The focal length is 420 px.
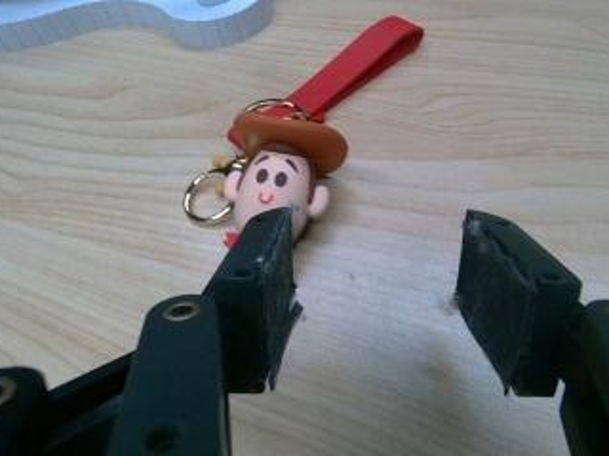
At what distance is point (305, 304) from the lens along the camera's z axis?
13.4 cm

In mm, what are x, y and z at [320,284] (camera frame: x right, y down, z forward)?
(6, 19, 138)

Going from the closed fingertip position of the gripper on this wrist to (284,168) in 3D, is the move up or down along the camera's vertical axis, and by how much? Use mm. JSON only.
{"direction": "up", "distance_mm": 26}

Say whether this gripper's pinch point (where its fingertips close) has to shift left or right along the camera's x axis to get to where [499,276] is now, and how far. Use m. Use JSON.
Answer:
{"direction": "right", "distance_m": 0.020}

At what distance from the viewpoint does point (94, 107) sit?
210 mm

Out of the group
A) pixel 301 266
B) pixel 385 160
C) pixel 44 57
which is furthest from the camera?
pixel 44 57

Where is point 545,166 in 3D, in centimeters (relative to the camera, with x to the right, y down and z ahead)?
(9.3, -2.4, 15.1)

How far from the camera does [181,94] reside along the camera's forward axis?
0.677 feet

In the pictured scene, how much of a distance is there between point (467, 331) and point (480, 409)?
0.073 feet

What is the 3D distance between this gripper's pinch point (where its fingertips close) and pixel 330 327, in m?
0.033

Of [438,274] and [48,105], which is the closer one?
[438,274]

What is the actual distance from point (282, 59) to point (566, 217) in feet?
0.495

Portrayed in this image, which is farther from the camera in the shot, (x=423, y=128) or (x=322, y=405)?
(x=423, y=128)

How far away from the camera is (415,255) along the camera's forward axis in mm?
138

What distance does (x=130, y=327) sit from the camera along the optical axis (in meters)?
0.140

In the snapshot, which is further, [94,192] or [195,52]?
[195,52]

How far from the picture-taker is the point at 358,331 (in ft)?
0.416

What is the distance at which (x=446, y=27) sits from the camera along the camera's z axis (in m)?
0.209

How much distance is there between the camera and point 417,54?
0.653 feet

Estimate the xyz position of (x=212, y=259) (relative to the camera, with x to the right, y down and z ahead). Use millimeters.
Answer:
(-32, 11, 150)

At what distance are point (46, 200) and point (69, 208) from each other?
0.040ft

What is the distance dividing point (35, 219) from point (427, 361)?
0.158m

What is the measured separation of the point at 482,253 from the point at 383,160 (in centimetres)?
8.3

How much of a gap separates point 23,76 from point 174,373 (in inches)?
9.59

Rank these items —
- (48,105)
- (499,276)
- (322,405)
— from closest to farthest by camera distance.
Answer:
(499,276)
(322,405)
(48,105)

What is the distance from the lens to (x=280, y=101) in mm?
184

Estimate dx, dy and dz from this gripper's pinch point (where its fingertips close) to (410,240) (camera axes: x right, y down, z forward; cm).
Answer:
(1.7, -0.2, 3.1)
